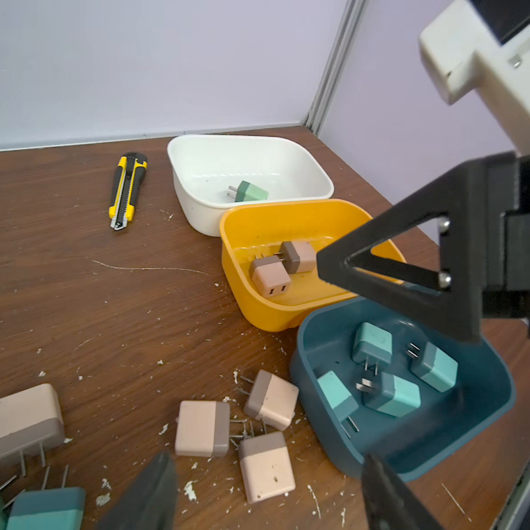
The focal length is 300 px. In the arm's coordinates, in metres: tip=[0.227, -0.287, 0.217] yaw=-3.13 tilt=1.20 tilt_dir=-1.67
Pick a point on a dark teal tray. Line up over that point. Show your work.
Dark teal tray: at (414, 440)
Going straight down, the gripper lands at: (200, 523)
Error right in the image ≈ 0.220 m
Error up in the image ≈ 0.069 m
Image right, in the arm's axes = (cos(yaw), sin(yaw)) = (cos(-3.13), sin(-3.13)) = (-1.000, -0.012)
Image up, in the arm's axes = (-sin(yaw), cos(yaw)) = (0.012, -1.000)
Move = error right × image right + error up × image up = 0.220 × (-1.000, -0.012) + 0.069 × (0.012, -1.000) = (-0.219, -0.072) m
Goal = tip + move = (0.227, -0.287) + (-0.219, -0.072) = (0.008, -0.359) m
Length of the move = √((-0.219)² + (-0.072)²) = 0.231 m
Already lined up (within 0.02 m)? 0.231 ≥ 0.02, so no
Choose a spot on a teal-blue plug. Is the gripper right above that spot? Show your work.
Teal-blue plug: at (432, 365)
Going straight down, the gripper lands at: (200, 523)
Error right in the image ≈ 0.257 m
Error up in the image ≈ 0.145 m
Image right, in the arm's axes = (cos(yaw), sin(yaw)) = (cos(-3.13), sin(-3.13)) = (-1.000, -0.012)
Image up, in the arm's axes = (-sin(yaw), cos(yaw)) = (0.012, -1.000)
Move = error right × image right + error up × image up = 0.257 × (-1.000, -0.012) + 0.145 × (0.012, -1.000) = (-0.255, -0.148) m
Goal = tip + move = (0.227, -0.287) + (-0.255, -0.148) = (-0.028, -0.435) m
Length of the move = √((-0.255)² + (-0.148)²) = 0.295 m
Lined up (within 0.02 m)? 0.295 ≥ 0.02, so no
